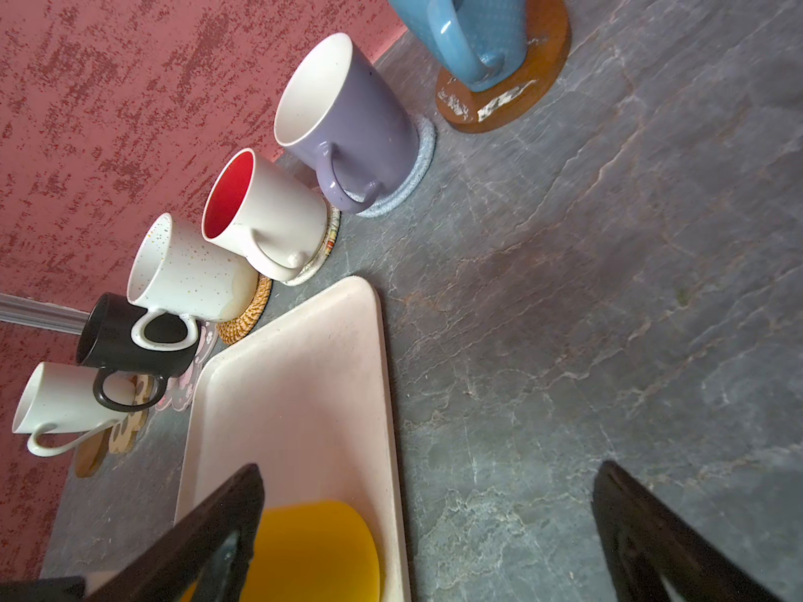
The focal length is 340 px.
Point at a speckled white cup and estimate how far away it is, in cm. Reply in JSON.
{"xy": [189, 279], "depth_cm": 32.4}
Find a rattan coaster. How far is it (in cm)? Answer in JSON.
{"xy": [233, 329], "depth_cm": 39.0}
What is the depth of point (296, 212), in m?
0.303
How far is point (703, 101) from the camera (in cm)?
18.0
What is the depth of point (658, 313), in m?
0.164
